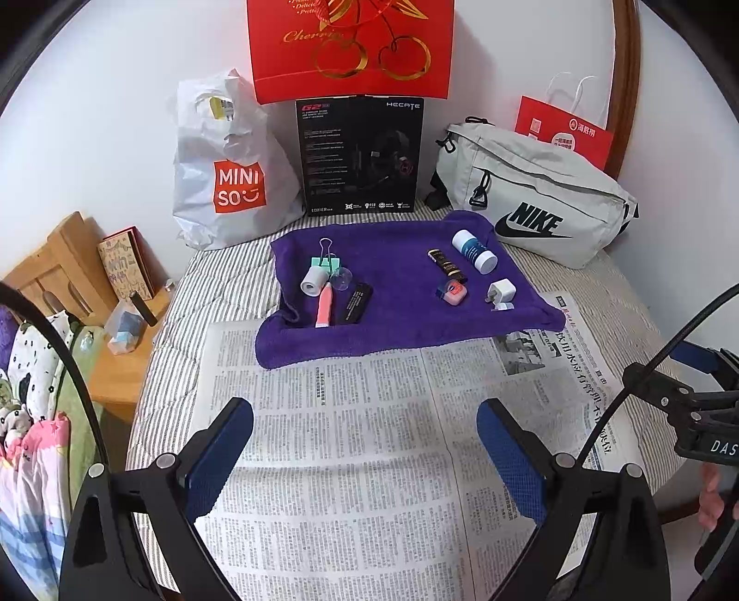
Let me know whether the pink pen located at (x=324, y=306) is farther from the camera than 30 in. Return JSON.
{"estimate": false}

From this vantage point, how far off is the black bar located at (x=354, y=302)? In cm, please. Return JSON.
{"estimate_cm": 35.5}

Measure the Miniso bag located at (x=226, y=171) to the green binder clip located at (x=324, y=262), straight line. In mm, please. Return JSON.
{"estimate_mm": 215}

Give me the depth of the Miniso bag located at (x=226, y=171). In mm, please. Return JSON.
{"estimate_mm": 352}

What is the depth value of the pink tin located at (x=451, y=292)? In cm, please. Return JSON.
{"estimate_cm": 35.6}

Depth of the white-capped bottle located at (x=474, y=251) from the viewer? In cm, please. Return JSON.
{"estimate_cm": 39.6}

